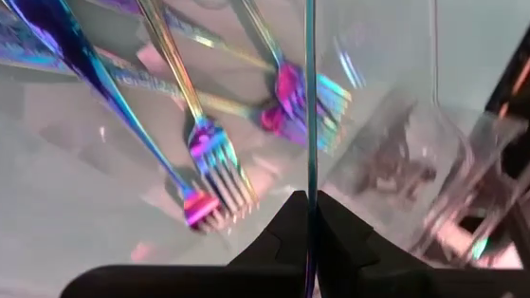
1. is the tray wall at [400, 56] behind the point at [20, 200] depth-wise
yep
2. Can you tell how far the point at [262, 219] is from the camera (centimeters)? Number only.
26.7
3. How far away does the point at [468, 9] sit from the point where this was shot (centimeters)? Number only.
29.5
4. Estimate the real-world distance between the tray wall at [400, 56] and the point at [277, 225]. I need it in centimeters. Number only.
24.6
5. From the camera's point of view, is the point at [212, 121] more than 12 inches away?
nope
